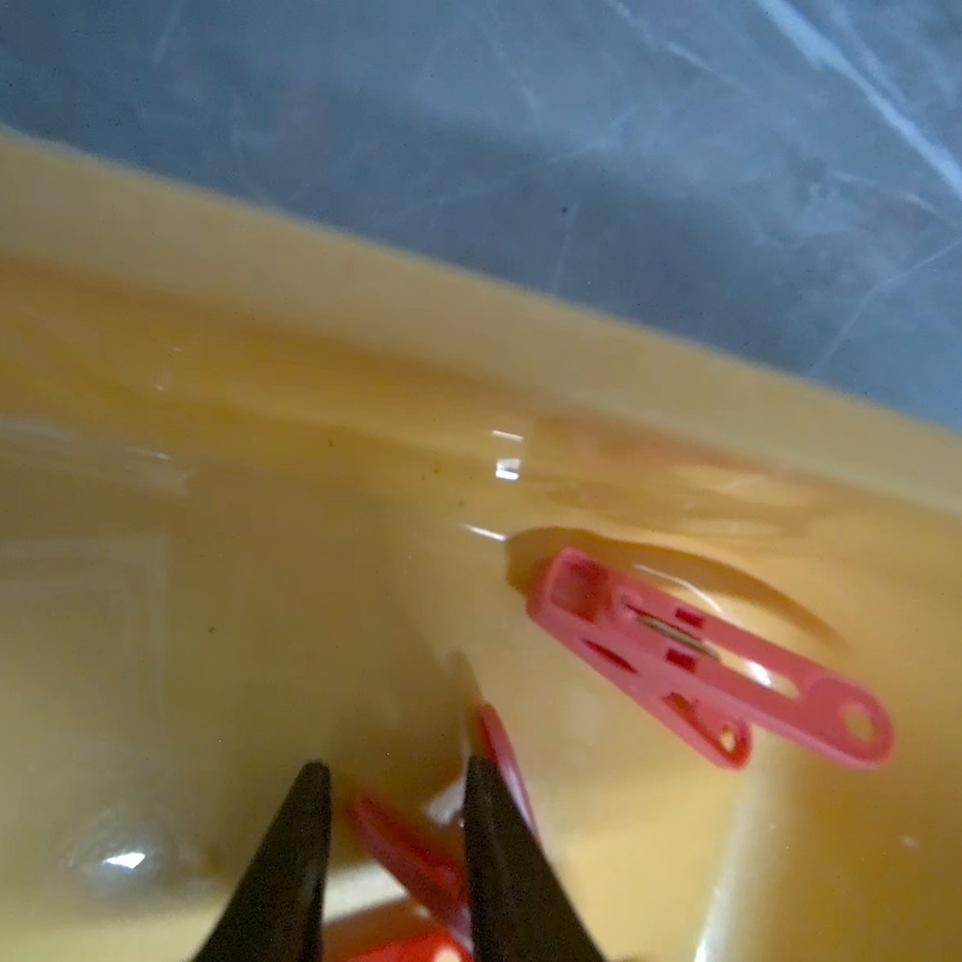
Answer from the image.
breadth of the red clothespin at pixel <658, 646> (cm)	2
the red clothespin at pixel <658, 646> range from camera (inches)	4
